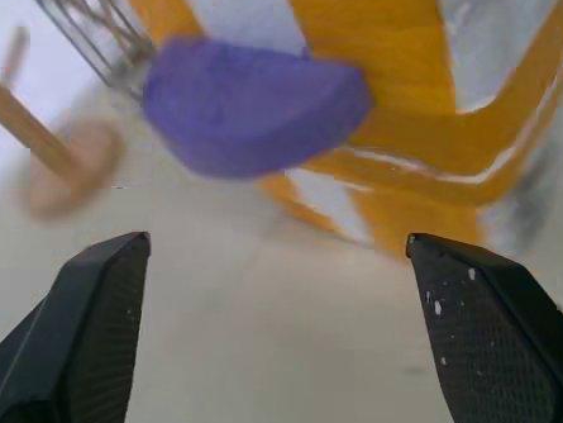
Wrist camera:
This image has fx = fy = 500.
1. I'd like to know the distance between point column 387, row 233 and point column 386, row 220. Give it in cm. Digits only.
1.4
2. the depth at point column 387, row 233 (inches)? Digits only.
10.4
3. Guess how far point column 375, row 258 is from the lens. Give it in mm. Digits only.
301
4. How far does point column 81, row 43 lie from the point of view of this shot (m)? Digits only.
0.462
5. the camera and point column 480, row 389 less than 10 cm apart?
Yes.
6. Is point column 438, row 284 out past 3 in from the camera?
Yes.
